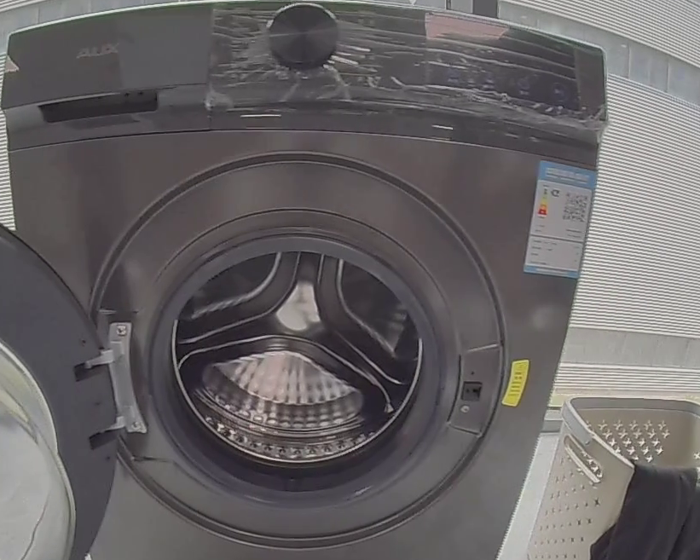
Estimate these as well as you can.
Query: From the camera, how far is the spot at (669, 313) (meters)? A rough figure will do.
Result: About 1.39 meters
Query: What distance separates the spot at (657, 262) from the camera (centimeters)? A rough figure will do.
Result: About 135 centimeters
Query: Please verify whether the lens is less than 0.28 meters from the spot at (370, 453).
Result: Nope
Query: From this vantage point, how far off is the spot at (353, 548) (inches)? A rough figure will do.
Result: About 19 inches
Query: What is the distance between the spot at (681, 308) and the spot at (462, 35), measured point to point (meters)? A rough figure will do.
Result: About 1.49 meters
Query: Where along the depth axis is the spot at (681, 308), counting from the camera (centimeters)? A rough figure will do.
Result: About 140 centimeters
